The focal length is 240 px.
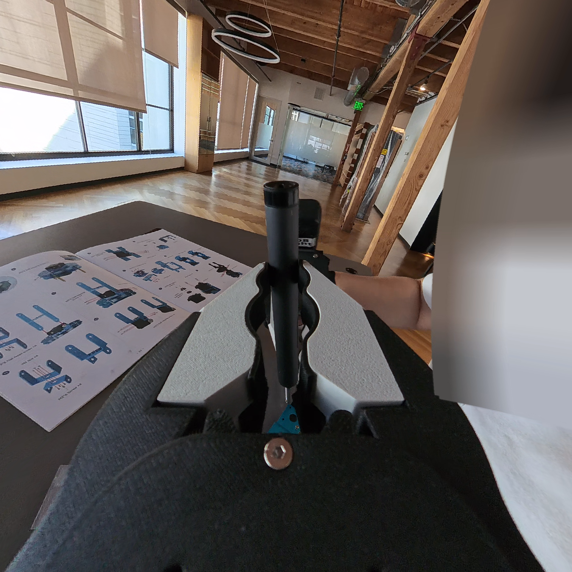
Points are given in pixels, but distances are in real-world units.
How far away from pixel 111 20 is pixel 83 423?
5.336 metres

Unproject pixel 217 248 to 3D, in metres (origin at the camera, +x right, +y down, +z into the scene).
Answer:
(-0.174, -0.096, 0.613)

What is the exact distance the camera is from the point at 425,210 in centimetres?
471.4

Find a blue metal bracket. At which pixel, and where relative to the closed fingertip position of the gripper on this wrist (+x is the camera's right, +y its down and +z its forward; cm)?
[287, 419], offset (0.3, 14.8, 8.7)

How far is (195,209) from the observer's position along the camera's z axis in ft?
12.592

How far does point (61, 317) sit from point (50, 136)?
448.6cm

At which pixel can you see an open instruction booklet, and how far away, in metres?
(93, 309), 0.343 metres

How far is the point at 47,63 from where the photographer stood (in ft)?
9.050

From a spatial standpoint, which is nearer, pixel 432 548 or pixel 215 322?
pixel 432 548

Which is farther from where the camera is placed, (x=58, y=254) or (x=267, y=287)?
(x=58, y=254)

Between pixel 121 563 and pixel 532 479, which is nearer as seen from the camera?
pixel 121 563

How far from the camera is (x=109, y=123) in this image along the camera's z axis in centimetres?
395.0

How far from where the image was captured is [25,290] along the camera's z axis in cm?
34.3

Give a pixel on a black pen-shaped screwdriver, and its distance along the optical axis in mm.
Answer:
(283,309), 147 mm

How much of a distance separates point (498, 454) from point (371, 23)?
627.2 cm

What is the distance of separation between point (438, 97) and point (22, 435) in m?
2.940

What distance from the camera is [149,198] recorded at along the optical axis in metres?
3.708

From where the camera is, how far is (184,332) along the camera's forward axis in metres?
0.086

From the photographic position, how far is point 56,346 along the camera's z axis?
292mm

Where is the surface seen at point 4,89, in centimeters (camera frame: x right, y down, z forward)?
(-305.3, -212.4, 259.8)
